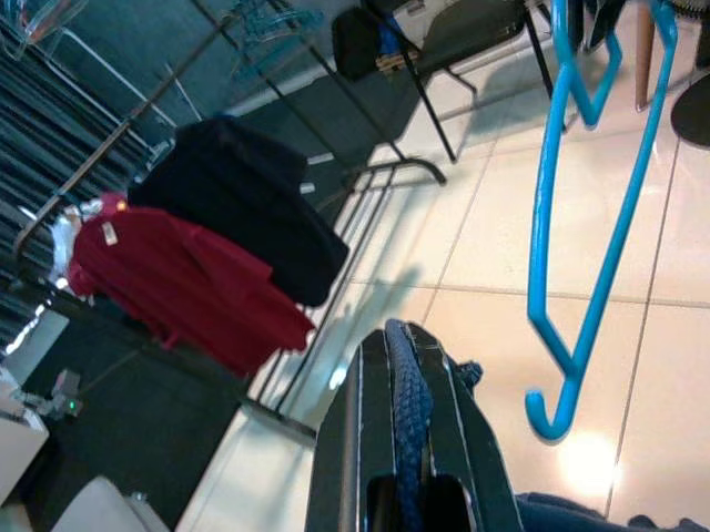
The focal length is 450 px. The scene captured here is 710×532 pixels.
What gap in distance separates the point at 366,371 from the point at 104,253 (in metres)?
1.093

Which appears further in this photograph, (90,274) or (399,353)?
(90,274)

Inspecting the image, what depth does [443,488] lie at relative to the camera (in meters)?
0.066

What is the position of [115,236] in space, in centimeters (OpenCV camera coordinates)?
(-53.7, -6.8, 100.2)

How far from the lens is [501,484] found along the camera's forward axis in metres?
0.067

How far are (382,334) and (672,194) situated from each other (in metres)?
1.173

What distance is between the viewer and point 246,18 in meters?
1.066

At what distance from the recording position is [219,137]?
986 millimetres

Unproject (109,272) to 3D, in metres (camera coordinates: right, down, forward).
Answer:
(-0.566, 0.012, 1.029)

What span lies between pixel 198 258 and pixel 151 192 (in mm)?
187

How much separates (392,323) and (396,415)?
30 mm

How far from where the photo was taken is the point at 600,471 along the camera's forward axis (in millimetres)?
838

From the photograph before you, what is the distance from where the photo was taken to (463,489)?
2.55 inches

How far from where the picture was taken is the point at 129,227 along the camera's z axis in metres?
1.003

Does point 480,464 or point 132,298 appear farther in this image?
point 132,298

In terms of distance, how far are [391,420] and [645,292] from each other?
1077 mm

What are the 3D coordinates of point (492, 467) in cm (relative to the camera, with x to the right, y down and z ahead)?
(2.1, 3.1, 6.9)

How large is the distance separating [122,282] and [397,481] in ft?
3.662

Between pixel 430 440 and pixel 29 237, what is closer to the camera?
pixel 430 440

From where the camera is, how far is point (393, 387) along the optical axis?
0.081 meters

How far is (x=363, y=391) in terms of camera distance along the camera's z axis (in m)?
0.080
